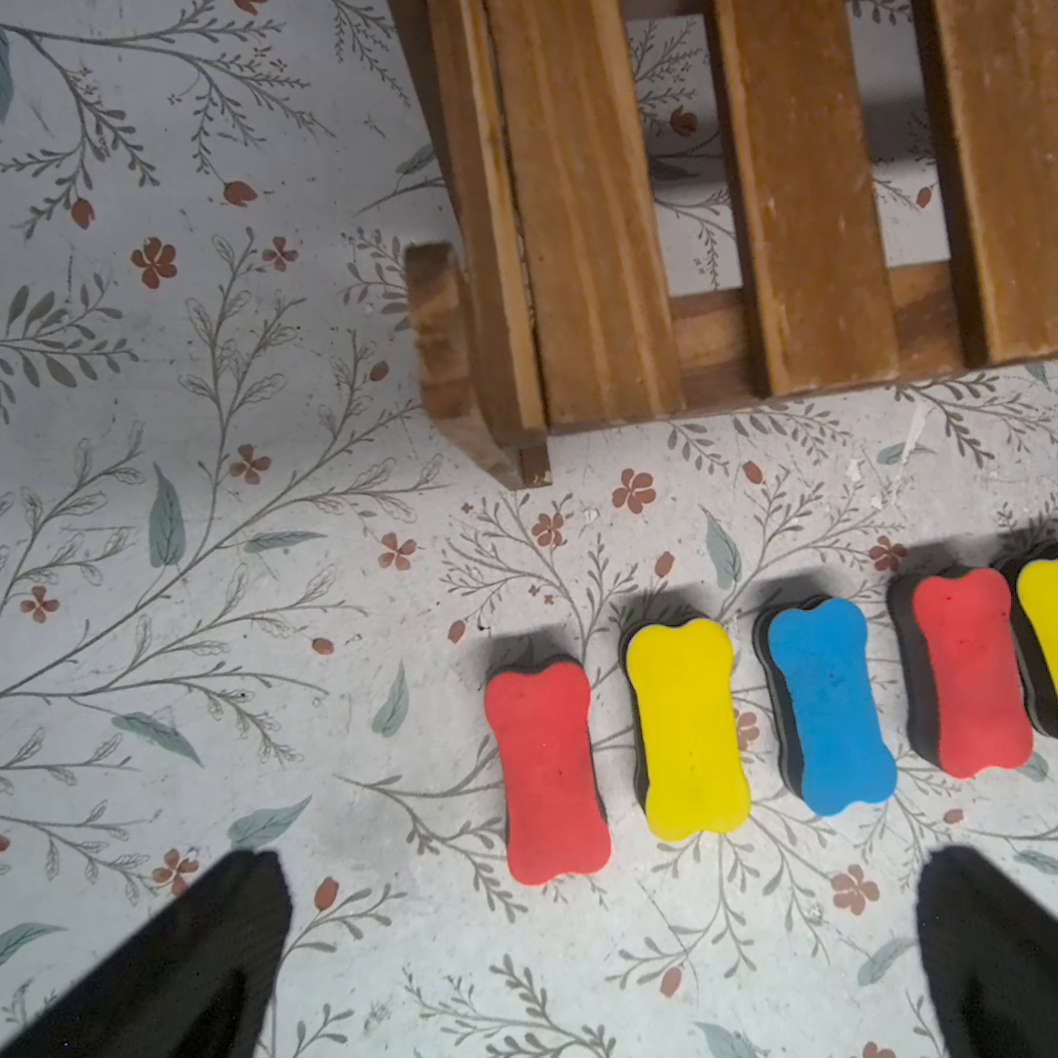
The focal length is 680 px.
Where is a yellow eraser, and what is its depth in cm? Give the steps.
Position in the image: (675, 658)
Opposite edges: (640, 735), (735, 723)
Size in pixels = √((735 - 640)² + (735 - 723)²) = 96 px
Physical size ≈ 3.4 cm
Depth = focal length × physical size / size in pixels = 680 × 3.4 / 96 = 24.1 cm
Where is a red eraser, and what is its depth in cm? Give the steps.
Position in the image: (535, 704)
Opposite edges: (504, 779), (593, 766)
Size in pixels = √((593 - 504)² + (779 - 766)²) = 90 px
Physical size ≈ 3.1 cm
Depth = focal length × physical size / size in pixels = 680 × 3.1 / 90 = 23.4 cm
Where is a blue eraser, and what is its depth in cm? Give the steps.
Position in the image: (835, 762)
Opposite edges: (778, 717), (872, 698)
Size in pixels = √((872 - 778)² + (717 - 698)²) = 96 px
Physical size ≈ 3.5 cm
Depth = focal length × physical size / size in pixels = 680 × 3.5 / 96 = 24.8 cm
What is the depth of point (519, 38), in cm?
10.9
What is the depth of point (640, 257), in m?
0.112
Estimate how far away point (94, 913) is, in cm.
24.0
